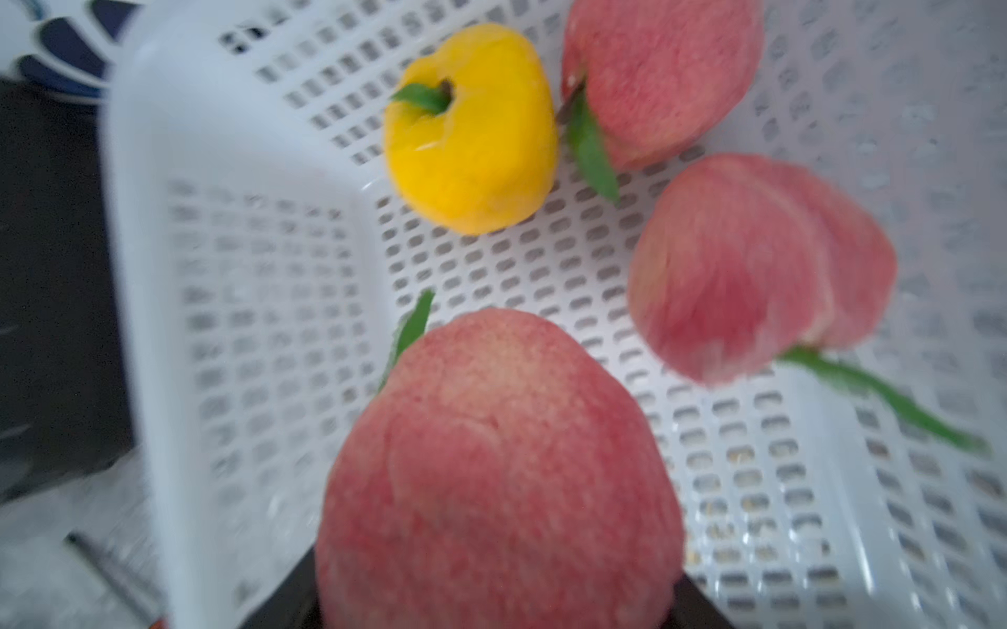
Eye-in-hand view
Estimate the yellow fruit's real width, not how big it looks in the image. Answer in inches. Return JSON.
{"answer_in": 2.8}
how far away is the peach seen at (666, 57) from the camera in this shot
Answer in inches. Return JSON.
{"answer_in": 4.6}
